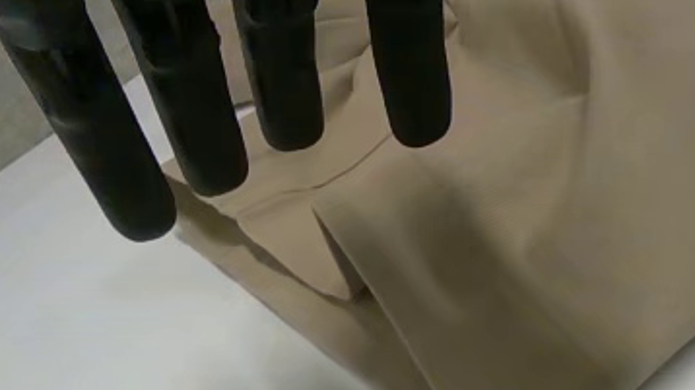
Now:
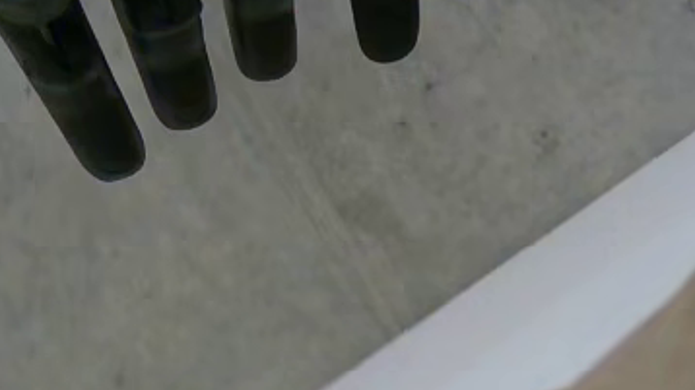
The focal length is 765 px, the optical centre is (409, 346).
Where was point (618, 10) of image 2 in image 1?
out of view
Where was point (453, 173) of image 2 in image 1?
out of view
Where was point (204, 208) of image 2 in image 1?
out of view
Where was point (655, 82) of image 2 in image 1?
out of view
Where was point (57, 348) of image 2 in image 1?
out of view
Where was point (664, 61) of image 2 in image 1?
out of view
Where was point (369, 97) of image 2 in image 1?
out of view
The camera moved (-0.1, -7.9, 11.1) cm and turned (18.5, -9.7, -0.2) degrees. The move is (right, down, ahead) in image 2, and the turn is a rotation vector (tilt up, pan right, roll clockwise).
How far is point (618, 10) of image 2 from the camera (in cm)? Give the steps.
Same point in image 1: out of view, so can't triangulate
Estimated depth ≈ 69.6 cm
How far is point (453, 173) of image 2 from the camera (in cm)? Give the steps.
Same point in image 1: out of view, so can't triangulate
Estimated depth ≈ 66.3 cm
